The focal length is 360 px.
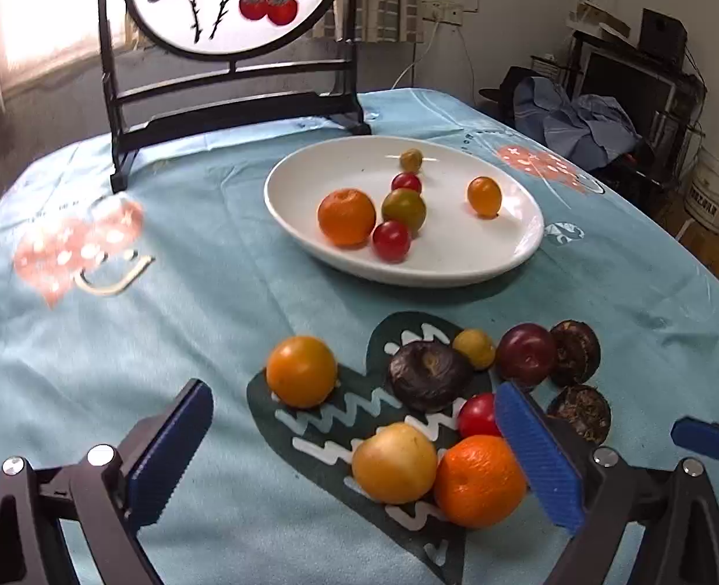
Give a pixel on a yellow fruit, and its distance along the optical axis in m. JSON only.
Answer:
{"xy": [393, 470], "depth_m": 0.139}

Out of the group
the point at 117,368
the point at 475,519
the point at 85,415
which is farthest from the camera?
the point at 117,368

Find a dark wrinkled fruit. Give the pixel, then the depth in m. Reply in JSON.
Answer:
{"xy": [431, 377], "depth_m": 0.188}

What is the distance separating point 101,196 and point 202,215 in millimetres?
171

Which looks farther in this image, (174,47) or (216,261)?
(174,47)

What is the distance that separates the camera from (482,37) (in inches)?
42.91

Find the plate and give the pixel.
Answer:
(469, 272)

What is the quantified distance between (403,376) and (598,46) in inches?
66.70

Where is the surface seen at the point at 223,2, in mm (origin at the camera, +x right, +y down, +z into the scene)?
(-174, -373, 324)

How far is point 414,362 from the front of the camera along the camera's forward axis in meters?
0.195

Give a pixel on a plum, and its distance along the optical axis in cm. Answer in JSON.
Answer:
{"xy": [526, 356], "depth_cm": 18.9}

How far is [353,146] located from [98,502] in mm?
408

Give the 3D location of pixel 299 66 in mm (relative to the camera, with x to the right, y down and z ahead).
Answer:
(-84, -319, 428)

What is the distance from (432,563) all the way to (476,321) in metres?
0.162

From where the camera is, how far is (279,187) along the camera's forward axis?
314mm

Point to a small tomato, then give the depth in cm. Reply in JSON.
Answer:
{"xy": [478, 415], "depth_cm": 16.7}

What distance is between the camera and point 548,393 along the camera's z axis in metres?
0.203

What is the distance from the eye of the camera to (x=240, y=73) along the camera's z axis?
400 mm

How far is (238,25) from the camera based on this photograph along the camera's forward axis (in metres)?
0.354

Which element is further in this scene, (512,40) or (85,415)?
(512,40)

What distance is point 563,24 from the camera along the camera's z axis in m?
1.063

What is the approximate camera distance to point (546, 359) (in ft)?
0.617

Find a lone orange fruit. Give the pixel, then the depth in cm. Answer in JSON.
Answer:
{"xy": [300, 371], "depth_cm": 17.8}
